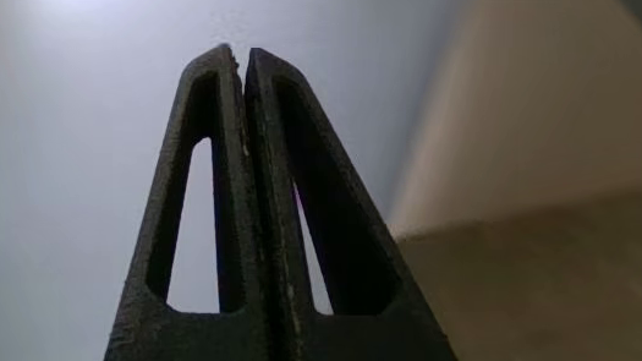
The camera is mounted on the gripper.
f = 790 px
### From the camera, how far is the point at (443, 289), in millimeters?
I'd estimate 1226 mm.

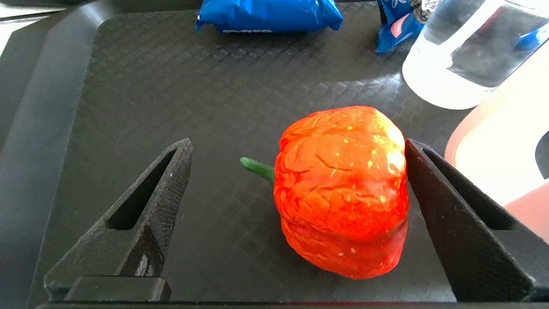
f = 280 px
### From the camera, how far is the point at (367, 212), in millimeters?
I'd estimate 94 mm.

